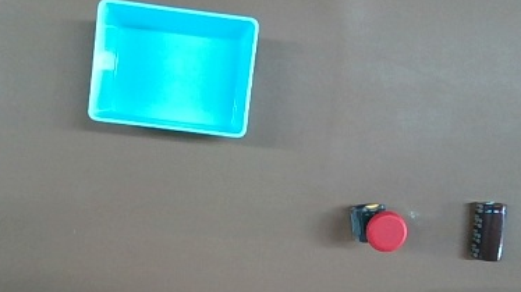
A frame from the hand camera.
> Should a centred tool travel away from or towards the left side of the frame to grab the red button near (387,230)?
Away from.
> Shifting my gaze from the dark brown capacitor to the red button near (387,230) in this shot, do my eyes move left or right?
Left.
